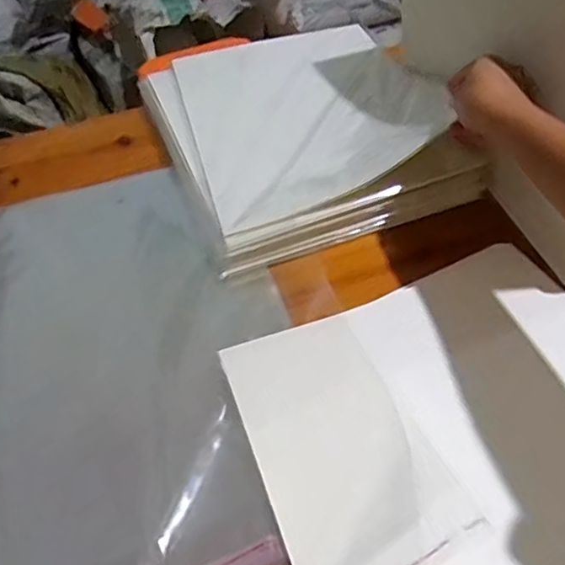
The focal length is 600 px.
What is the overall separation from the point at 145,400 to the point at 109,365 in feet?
0.171

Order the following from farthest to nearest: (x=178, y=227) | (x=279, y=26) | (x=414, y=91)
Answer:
(x=279, y=26)
(x=414, y=91)
(x=178, y=227)

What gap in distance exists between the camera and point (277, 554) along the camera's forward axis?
372 millimetres

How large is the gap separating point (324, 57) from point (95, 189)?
33.5 cm

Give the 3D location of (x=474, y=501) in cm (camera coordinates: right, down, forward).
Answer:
(12.1, 13.8, 37.7)

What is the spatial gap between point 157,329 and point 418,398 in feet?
0.762

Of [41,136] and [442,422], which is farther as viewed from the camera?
[41,136]

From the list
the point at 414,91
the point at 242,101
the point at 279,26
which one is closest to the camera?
the point at 414,91

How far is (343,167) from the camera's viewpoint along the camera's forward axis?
0.572 m

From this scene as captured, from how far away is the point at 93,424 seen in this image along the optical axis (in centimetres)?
47.6

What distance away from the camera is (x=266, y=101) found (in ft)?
2.317

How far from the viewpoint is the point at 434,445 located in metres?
0.406

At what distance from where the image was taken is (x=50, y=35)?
1.870 meters

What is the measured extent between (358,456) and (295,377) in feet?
0.259

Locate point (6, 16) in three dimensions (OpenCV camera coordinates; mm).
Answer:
(-807, -779, 1760)

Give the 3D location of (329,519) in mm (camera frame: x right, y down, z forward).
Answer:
(30, 149, 381)

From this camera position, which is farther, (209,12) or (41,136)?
(209,12)

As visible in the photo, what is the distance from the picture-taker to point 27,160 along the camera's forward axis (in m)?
0.707

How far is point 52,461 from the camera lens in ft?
1.507

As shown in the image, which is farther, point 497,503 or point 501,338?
point 501,338

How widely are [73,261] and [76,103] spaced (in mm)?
1224

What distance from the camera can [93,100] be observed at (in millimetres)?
1805

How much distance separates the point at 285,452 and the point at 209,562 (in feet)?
0.267
